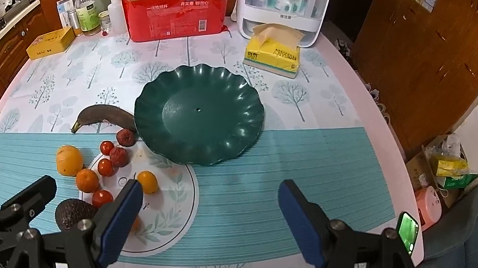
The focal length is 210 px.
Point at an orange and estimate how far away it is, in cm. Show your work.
Location: (145, 177)
Endpoints: (142, 171), (153, 193)
Span in the image = sqrt((153 - 142)^2 + (193 - 171)^2) = 25 px
Physical span: about 3.6 cm
Depth = focal length * physical span / span in the image = 210 * 3.6 / 25 = 30.2 cm
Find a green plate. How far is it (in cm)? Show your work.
Location: (201, 114)
Endpoints: (134, 110), (263, 118)
Span in the image = sqrt((263 - 134)^2 + (118 - 110)^2) = 129 px
Physical span: about 23.8 cm
Depth = focal length * physical span / span in the image = 210 * 23.8 / 129 = 38.7 cm
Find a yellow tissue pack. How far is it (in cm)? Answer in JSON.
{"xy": [273, 50], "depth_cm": 45.9}
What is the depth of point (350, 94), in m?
0.47
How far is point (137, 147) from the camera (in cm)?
35.3
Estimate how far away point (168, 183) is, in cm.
31.8
